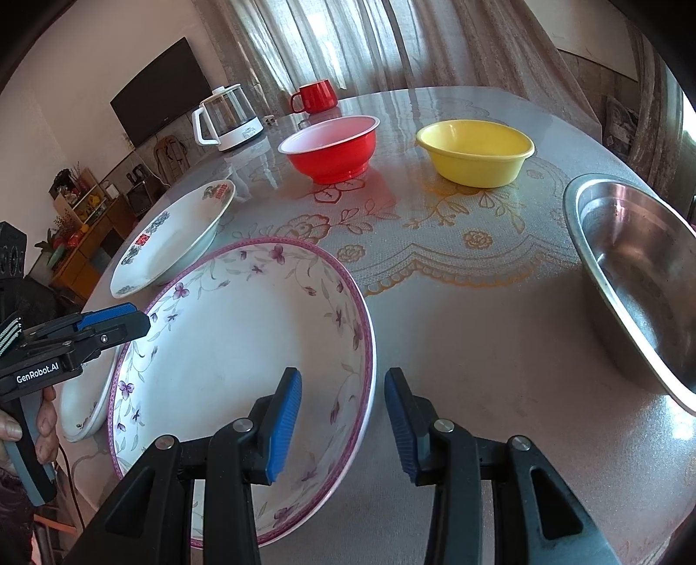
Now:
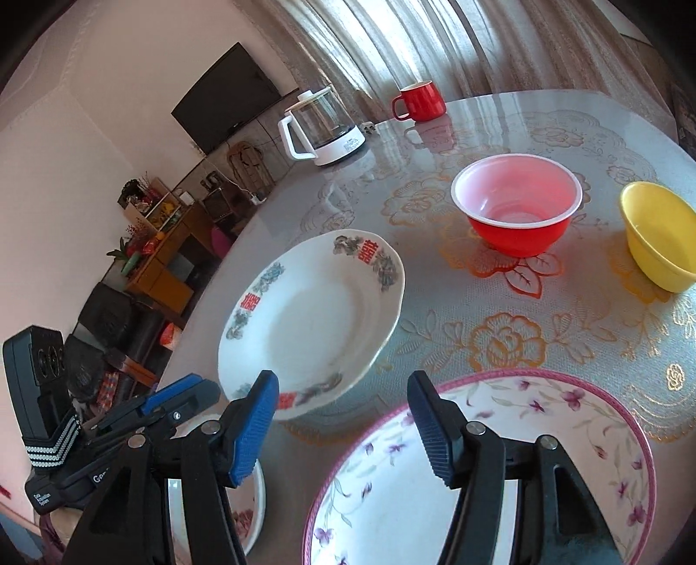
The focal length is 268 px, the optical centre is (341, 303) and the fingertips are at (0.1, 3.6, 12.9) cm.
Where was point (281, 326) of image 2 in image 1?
[160, 256]
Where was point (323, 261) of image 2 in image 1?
[195, 206]
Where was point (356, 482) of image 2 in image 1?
[148, 345]
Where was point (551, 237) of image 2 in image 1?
[347, 160]
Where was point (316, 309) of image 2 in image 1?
[184, 238]
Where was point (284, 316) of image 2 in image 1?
[164, 248]
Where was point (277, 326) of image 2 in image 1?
[157, 257]
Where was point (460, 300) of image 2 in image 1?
[277, 214]
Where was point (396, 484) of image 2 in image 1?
[172, 345]
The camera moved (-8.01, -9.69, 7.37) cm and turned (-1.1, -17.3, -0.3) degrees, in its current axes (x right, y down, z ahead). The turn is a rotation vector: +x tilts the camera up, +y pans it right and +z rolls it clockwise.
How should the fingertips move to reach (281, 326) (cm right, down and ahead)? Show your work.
Same point in image 1: (160, 256)
Lens distortion: too large to triangulate
Depth ≈ 27.5 cm
Right of the camera ≈ -6.3 cm
Down from the camera ≈ 2.3 cm
Offset = (right, down, depth) − fingertips = (-6.3, 2.3, 27.5) − (0.1, 3.6, 12.9) = (-6.4, -1.3, 14.6) cm
Between the fingers? no
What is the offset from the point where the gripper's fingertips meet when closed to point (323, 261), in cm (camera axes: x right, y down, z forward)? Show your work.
Same point in image 1: (195, 206)
Lens distortion: too large to triangulate
Depth ≈ 28.1 cm
Right of the camera = (x − centre x) × depth ÷ focal length = (323 − 341) × 28.1 ÷ 268 = -1.9 cm
Down from the camera = (y − centre y) × depth ÷ focal length = (261 − 303) × 28.1 ÷ 268 = -4.4 cm
Offset = (right, down, depth) − fingertips = (-1.9, -4.4, 28.1) − (0.1, 3.6, 12.9) = (-2.0, -8.0, 15.2) cm
Between the fingers? no
